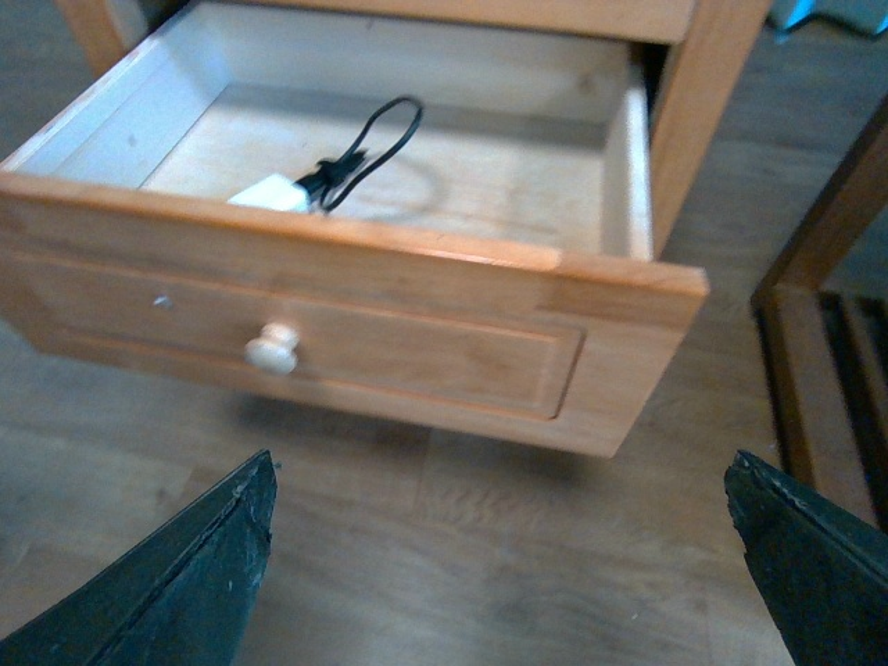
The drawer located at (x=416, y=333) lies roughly 0.159m from the fingertips.
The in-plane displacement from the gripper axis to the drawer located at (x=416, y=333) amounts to 0.021m left and 0.056m down.
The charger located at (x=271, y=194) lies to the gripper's left.
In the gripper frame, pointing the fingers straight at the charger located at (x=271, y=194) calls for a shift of 0.128m left and 0.033m down.
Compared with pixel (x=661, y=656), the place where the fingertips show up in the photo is higher.
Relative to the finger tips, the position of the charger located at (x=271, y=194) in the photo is higher.
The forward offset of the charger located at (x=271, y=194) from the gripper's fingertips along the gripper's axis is 0.299m.
